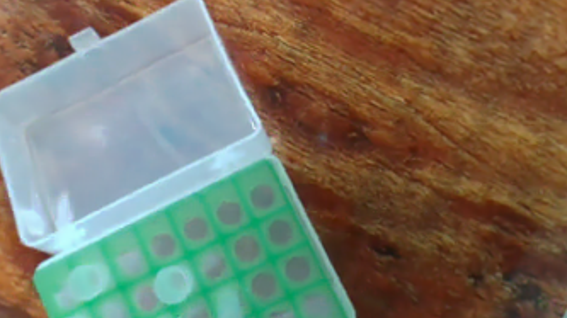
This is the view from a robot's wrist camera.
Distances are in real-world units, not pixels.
Straight-line distance, the spot at x=482, y=206 to the spot at x=97, y=140: 23.7 centimetres.
The spot at x=58, y=162 and the spot at x=452, y=164 sit about 23.9 centimetres from each other.
The spot at x=496, y=19 sits 46.9 centimetres from the camera.
The spot at x=234, y=238 has a depth from the camera of 30.3 centimetres.
